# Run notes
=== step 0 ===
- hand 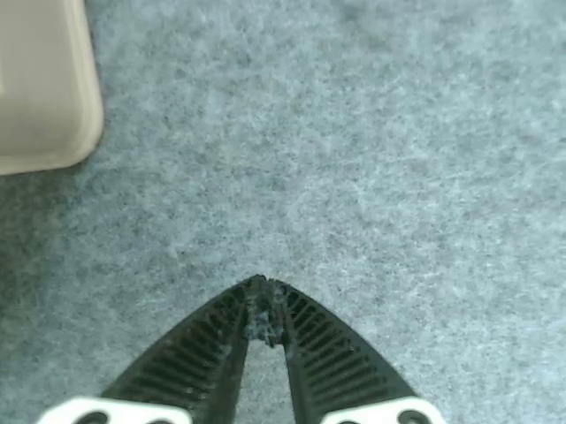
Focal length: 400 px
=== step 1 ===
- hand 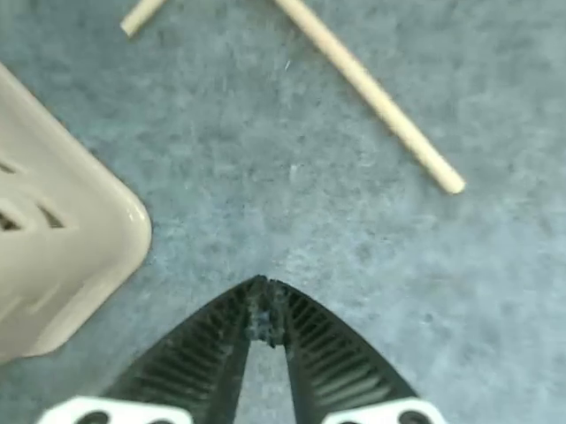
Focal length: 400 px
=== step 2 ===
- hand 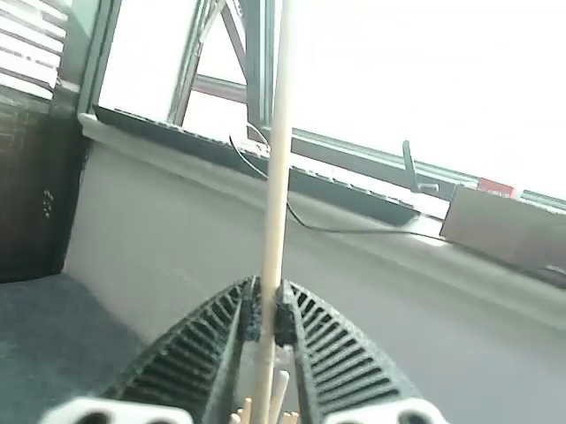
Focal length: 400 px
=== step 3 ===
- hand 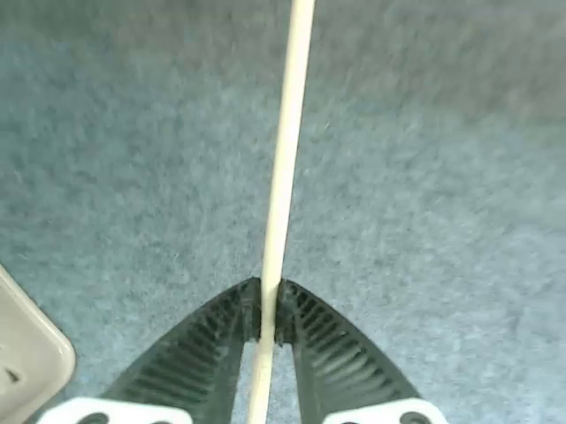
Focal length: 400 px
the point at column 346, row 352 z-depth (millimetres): 94
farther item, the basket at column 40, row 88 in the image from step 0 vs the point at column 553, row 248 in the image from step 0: point at column 553, row 248 in the image from step 0
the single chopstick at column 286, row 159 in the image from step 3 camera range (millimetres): 118
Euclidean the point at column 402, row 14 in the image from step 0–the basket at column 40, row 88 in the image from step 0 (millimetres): 112
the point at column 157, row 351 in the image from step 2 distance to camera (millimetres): 91
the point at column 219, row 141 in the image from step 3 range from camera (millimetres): 231
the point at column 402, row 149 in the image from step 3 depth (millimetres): 242
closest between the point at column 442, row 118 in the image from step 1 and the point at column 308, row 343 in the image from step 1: point at column 308, row 343 in the image from step 1
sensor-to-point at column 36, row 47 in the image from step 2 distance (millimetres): 557
